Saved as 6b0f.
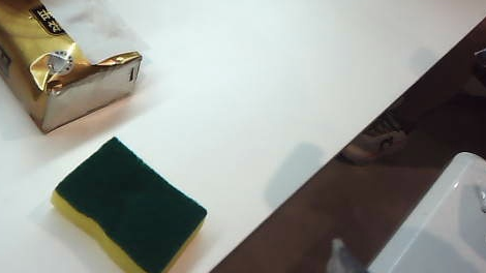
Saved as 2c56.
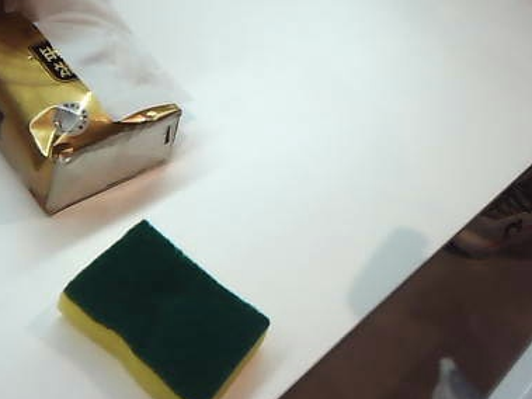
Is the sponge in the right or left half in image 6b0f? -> left
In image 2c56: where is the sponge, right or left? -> left
